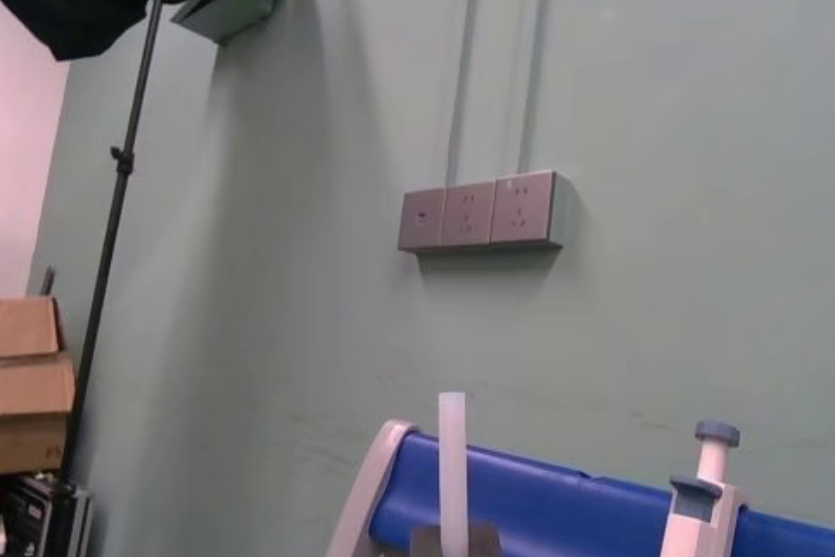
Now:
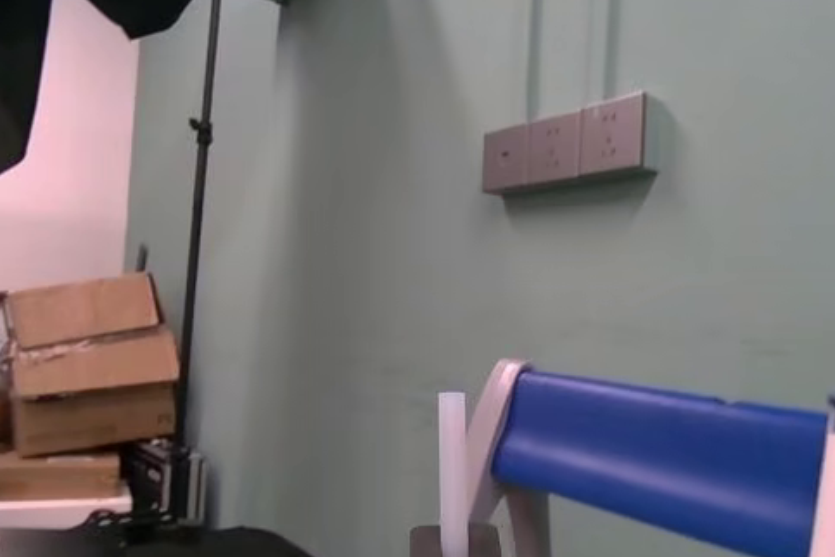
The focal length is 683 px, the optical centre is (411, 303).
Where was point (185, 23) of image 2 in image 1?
[118, 51]
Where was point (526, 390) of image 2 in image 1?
[410, 451]
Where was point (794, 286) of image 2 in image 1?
[676, 365]
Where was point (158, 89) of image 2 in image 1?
[84, 111]
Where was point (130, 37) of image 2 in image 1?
[57, 58]
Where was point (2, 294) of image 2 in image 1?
out of view
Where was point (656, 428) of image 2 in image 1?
[524, 497]
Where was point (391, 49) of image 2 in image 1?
[323, 101]
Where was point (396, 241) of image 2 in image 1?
[311, 289]
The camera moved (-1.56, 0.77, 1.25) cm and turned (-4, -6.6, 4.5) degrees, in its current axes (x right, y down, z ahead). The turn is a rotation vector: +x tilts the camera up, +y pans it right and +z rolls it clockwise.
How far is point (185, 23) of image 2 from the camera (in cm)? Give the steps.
In image 1: (118, 51)
Lens distortion: small
Corrected for the turn = (118, 51) rotated by (4, 6.6, -4.5) degrees = (181, 28)
Shift in y = 28 - 23 = 5 px, too small to triangulate
Depth ~ 220.0 cm
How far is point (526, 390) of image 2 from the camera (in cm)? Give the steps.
In image 1: (410, 451)
Lens distortion: small
Corrected for the turn = (410, 451) rotated by (4, 6.6, -4.5) degrees = (498, 399)
Shift in x = 498 - 526 = -28 px
Pixels from centre = 498 - 411 = 87 px
Depth = (focal length * move right - pixels from centre * move ahead) / shift = (683 * (-1.56) - 87 * 1.25) / (-28) = (-1065.48 - 108.75) / (-28) = -1174.23 / (-28) = 41.9 cm
